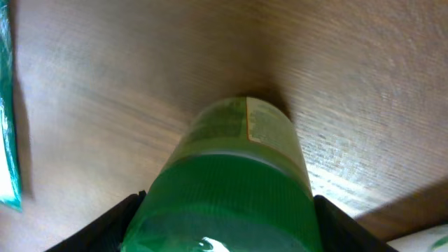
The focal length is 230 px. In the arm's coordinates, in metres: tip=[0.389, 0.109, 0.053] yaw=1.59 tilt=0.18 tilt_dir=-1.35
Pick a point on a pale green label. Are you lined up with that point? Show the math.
Pale green label: at (269, 129)
Where the gripper would land: (238, 136)
Error right in the picture ≈ 0.017 m
Error up in the picture ≈ 0.028 m
Picture right, in the arm's axes = (cos(yaw), sin(yaw)) = (cos(1.59), sin(1.59)) = (-0.019, 1.000)
Picture up, in the arm's axes = (-sin(yaw), cos(yaw)) = (-1.000, -0.019)
Move = error right × picture right + error up × picture up = 0.017 × (-0.019, 1.000) + 0.028 × (-1.000, -0.019) = (-0.028, 0.016) m
Goal = tip + move = (0.389, 0.109) + (-0.028, 0.016) = (0.361, 0.125) m
Distance to move = √((-0.028)² + 0.016²) = 0.032 m
Lined up (within 0.02 m)? 0.032 ≥ 0.02, so no
